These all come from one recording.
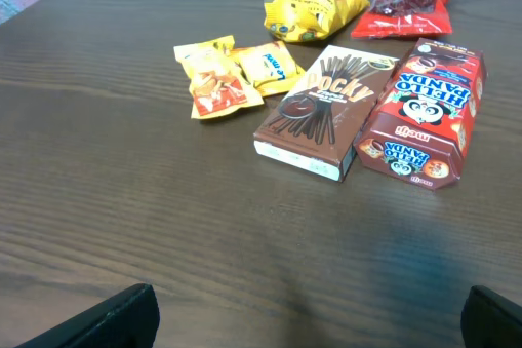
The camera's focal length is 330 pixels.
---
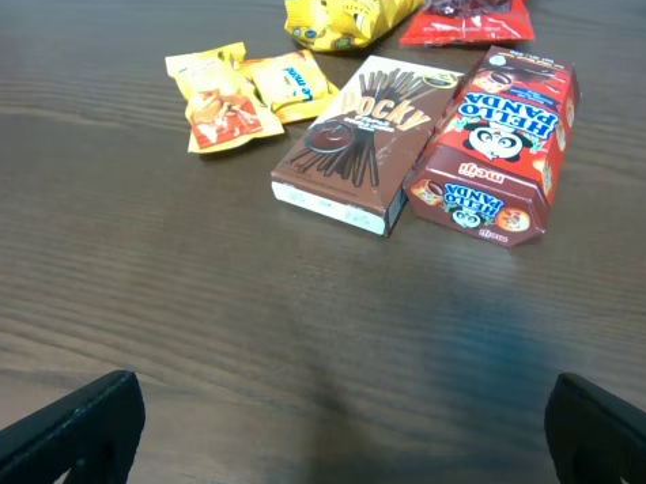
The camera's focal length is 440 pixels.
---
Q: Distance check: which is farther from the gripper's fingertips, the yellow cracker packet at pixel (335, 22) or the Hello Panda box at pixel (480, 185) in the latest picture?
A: yellow cracker packet
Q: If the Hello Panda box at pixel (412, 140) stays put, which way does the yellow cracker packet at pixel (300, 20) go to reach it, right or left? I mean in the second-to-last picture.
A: right
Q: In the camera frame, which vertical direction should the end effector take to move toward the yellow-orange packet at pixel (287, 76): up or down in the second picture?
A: up
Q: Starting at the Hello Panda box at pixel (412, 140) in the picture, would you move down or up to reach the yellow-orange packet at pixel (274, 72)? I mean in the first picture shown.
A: up
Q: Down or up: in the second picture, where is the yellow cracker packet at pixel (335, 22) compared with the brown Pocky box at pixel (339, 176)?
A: up
